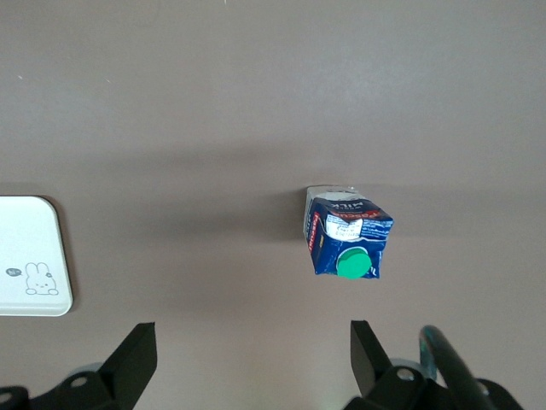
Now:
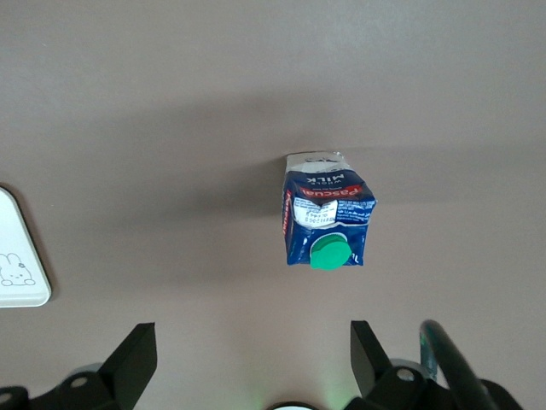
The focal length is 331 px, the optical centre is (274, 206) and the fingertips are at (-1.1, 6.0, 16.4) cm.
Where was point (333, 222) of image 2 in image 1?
[358, 237]
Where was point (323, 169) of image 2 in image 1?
[344, 198]
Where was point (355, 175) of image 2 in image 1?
[371, 203]
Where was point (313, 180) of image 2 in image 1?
[336, 206]
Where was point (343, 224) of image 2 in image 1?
[366, 239]
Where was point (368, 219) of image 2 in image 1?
[386, 236]
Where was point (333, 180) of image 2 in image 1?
[353, 206]
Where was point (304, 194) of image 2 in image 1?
[332, 214]
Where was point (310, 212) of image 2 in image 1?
[340, 227]
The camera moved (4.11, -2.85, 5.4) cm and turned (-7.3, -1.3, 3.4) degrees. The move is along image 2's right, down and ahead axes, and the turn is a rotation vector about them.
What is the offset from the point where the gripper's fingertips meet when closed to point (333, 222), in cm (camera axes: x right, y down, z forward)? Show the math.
Match in image 1: (358, 237)
Lens distortion: small
Without the rotation = (358, 237) rotated by (7.3, 1.3, -3.4) degrees = (366, 190)
Disparity in x = 366 − 333 = 33 px
Pixels from centre = 366 − 274 = 92 px
Depth = (focal length × move right − pixels from centre × move ahead) ÷ disparity = (331 × 4.11 − 92 × 5.4) ÷ 33 = (1360.41 − 496.8) ÷ 33 = 863.61 ÷ 33 = 26.2 cm
Right of the camera = (x − centre x) × depth ÷ focal length = (333 − 274) × 26.2 ÷ 331 = 4.7 cm
Down from the camera = (y − centre y) × depth ÷ focal length = (222 − 206) × 26.2 ÷ 331 = 1.3 cm
From the fingertips = (right, down, depth) − fingertips = (4.7, 1.3, 26.2) − (-1.1, 6.0, 16.4) = (5.8, -4.7, 9.8) cm
If I closed now, would that point be between the fingertips? no
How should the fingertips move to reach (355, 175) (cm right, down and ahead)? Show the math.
Match in image 1: (371, 203)
Lens distortion: small
Without the rotation = (371, 203) rotated by (7.3, 1.3, -3.4) degrees = (379, 154)
Disparity in x = 379 − 355 = 24 px
Pixels from centre = 379 − 274 = 105 px
Depth = (focal length × move right − pixels from centre × move ahead) ÷ disparity = (331 × 4.11 − 105 × 5.4) ÷ 24 = (1360.41 − 567) ÷ 24 = 793.41 ÷ 24 = 33.1 cm
Right of the camera = (x − centre x) × depth ÷ focal length = (355 − 274) × 33.1 ÷ 331 = 8.1 cm
Down from the camera = (y − centre y) × depth ÷ focal length = (175 − 206) × 33.1 ÷ 331 = -3.1 cm
From the fingertips = (right, down, depth) − fingertips = (8.1, -3.1, 33.1) − (-1.1, 6.0, 16.4) = (9.2, -9.1, 16.7) cm
If I closed now, would that point be between the fingertips? no
